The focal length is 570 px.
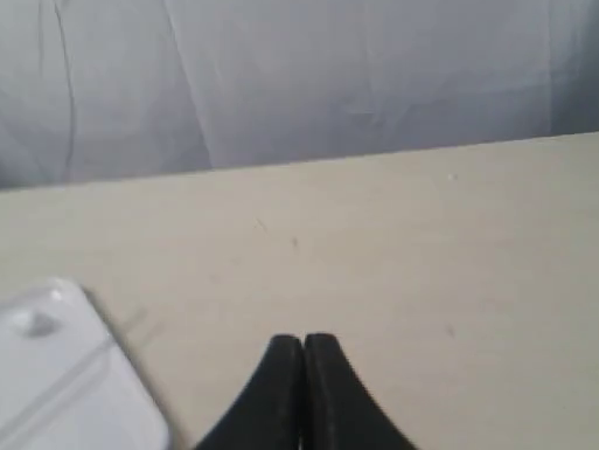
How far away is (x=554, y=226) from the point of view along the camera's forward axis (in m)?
0.493

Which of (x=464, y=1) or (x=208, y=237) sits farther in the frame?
(x=464, y=1)

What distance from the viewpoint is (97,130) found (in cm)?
84.7

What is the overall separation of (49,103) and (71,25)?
13.0 cm

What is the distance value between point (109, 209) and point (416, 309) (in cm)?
38.3

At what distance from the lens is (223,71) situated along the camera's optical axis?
0.762m

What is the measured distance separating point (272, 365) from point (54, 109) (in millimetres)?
837

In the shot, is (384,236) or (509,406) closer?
(509,406)

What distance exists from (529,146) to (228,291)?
36.6 cm

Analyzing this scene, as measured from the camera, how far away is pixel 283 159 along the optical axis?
824mm

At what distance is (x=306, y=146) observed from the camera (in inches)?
31.76

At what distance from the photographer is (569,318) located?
1.300 ft

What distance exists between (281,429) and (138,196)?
2.032ft

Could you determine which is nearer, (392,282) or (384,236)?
(392,282)

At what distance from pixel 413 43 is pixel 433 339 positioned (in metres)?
0.434

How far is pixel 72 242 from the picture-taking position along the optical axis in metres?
0.598

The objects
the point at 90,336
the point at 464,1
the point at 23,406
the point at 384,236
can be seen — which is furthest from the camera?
the point at 464,1

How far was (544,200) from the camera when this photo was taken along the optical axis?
0.529 meters

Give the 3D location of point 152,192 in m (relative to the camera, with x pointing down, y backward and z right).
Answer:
(-0.038, -0.673, -0.171)

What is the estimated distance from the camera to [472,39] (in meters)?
0.695

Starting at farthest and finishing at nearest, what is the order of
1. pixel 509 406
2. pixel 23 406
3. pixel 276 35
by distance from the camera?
pixel 276 35, pixel 23 406, pixel 509 406

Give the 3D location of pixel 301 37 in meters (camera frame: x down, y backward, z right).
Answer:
(-0.234, -0.722, 0.003)

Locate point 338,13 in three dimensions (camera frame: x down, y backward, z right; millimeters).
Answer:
(-256, -699, 47)
